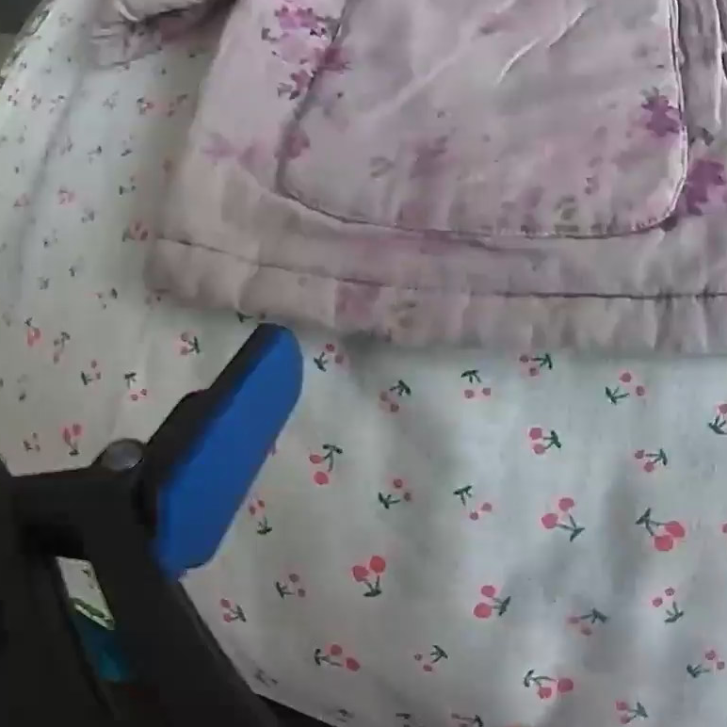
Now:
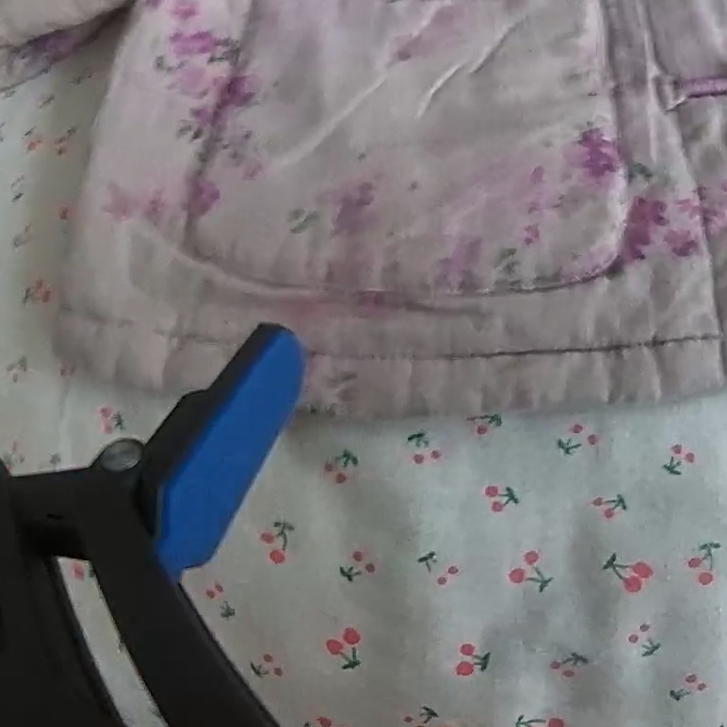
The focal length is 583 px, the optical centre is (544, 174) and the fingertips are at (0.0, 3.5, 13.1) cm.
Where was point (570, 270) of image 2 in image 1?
[626, 220]
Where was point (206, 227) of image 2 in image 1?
[295, 170]
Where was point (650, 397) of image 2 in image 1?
[696, 347]
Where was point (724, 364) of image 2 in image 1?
out of view
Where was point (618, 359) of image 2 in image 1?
[667, 307]
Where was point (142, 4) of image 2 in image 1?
out of view
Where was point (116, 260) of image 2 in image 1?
[210, 197]
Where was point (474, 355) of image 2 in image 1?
[529, 294]
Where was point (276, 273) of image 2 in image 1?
[354, 210]
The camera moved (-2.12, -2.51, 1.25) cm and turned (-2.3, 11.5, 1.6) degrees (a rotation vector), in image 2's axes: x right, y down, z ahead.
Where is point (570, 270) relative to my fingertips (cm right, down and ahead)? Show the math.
Same point in image 1: (626, 220)
Lens distortion: small
With the camera's turn undone = (626, 220) rotated by (2.3, -11.5, -1.6) degrees = (509, 196)
Disparity in y = 196 - 270 = -74 px
Pixels from centre = 196 - 174 = 22 px
Depth = (focal length * move down - pixels from centre * move ahead) / disparity = (583 * (-2.51) - 22 * 1.25) / (-74) = (-1463.33 - 27.5) / (-74) = -1490.83 / (-74) = 20.1 cm
Right of the camera = (x - centre x) * depth / focal length = (570 - 544) * 20.1 / 583 = 0.9 cm
Down from the camera = (y - centre y) * depth / focal length = (270 - 174) * 20.1 / 583 = 3.3 cm
Offset = (right, down, depth) - fingertips = (0.9, 3.3, 20.1) - (0.0, 3.5, 13.1) = (0.9, -0.2, 7.0) cm
Between the fingers? no
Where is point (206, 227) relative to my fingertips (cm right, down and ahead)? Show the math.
Same point in image 1: (295, 170)
Lens distortion: too large to triangulate
Depth ≈ 18.1 cm
Right of the camera ≈ -11.9 cm
Down from the camera ≈ 1.9 cm
Offset = (right, down, depth) - fingertips = (-11.9, 1.9, 18.1) - (0.0, 3.5, 13.1) = (-11.9, -1.6, 5.0) cm
Between the fingers? no
